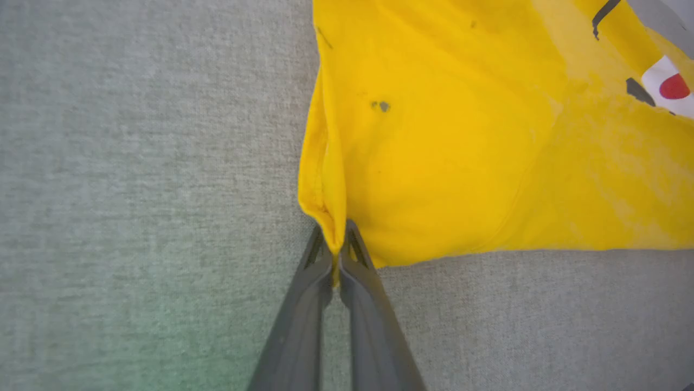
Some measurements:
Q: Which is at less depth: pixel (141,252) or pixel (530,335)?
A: pixel (141,252)
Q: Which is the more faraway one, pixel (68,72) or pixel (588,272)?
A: pixel (588,272)
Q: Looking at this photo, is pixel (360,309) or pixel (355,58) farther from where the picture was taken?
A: pixel (355,58)
